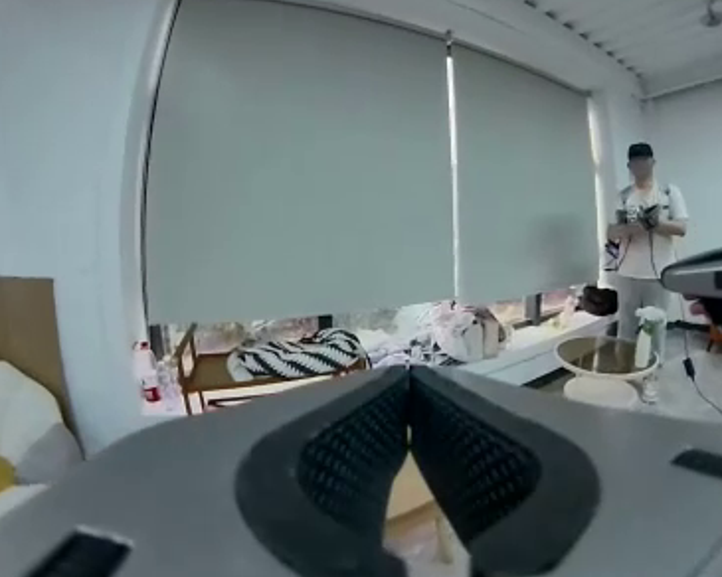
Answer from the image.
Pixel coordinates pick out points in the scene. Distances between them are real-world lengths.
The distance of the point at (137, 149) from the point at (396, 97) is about 142cm.
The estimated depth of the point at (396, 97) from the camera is 153cm.
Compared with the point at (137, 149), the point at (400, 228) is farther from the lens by 52cm.
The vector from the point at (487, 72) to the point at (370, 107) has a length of 102cm.
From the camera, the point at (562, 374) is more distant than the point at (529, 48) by 52cm.
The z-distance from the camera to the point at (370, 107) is 150cm.
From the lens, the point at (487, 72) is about 167cm away.
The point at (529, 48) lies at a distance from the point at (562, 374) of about 264cm.
